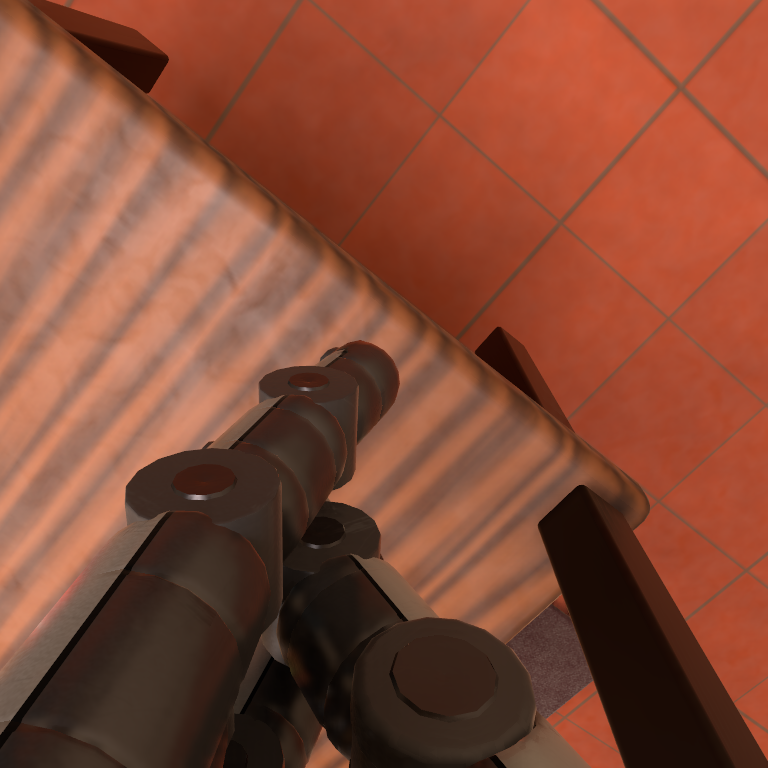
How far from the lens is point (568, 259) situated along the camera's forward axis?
1.284 m

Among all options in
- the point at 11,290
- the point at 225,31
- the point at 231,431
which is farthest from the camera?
the point at 225,31

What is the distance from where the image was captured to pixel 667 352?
53.36 inches

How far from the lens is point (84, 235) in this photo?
472 millimetres

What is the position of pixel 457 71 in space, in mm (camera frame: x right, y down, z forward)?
(128, -544, 1161)

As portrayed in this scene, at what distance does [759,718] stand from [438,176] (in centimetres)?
160.9

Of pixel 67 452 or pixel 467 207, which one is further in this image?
pixel 467 207

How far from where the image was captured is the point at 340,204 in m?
1.247

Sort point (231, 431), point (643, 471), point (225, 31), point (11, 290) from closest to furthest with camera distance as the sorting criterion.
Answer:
point (231, 431)
point (11, 290)
point (225, 31)
point (643, 471)

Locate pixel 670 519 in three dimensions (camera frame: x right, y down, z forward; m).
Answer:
(0.646, 0.306, 1.506)

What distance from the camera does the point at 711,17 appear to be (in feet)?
3.702

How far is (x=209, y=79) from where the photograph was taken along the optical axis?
1167 mm

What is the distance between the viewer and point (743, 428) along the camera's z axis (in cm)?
141.9

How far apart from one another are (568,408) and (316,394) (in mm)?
1360

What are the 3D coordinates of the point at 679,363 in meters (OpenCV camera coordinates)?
(0.604, -0.042, 1.364)

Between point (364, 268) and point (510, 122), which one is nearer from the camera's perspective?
point (364, 268)

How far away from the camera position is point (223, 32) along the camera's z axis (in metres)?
1.139

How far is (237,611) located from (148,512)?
0.050 feet

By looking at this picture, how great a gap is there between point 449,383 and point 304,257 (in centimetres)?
14.5

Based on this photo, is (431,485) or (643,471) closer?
(431,485)

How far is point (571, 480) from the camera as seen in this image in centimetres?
54.6

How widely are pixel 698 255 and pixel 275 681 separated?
1.359 metres

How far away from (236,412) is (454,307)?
0.855 metres
